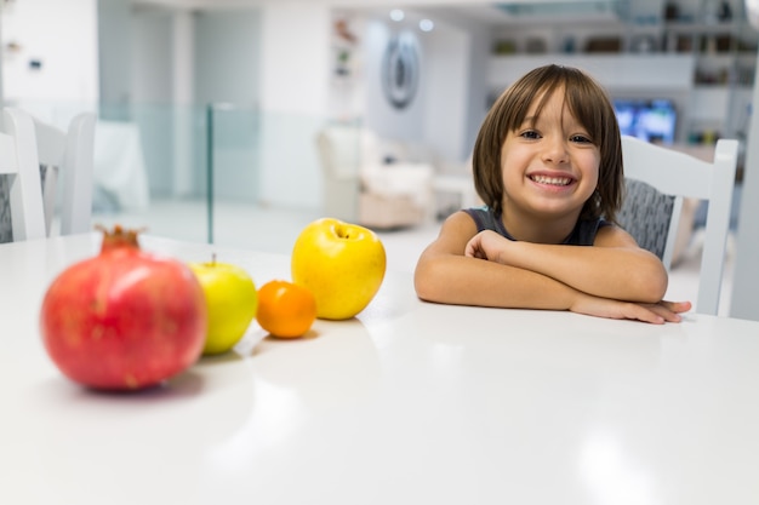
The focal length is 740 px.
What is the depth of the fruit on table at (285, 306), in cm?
71.5
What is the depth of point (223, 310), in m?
0.63
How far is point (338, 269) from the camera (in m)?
0.80
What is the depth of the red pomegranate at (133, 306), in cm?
50.3
